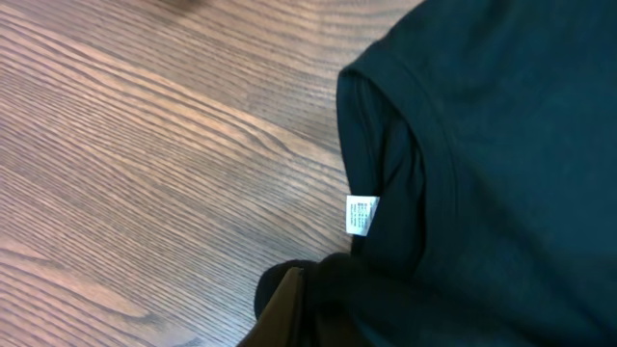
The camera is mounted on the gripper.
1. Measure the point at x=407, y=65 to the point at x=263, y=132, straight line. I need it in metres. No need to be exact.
0.10
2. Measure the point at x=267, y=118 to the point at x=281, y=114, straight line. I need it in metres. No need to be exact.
0.01
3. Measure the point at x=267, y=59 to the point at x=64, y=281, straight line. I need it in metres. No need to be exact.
0.23
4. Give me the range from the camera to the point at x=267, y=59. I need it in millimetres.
217
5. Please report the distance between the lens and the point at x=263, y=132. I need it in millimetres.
218
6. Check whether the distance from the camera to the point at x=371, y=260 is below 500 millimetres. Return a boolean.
true
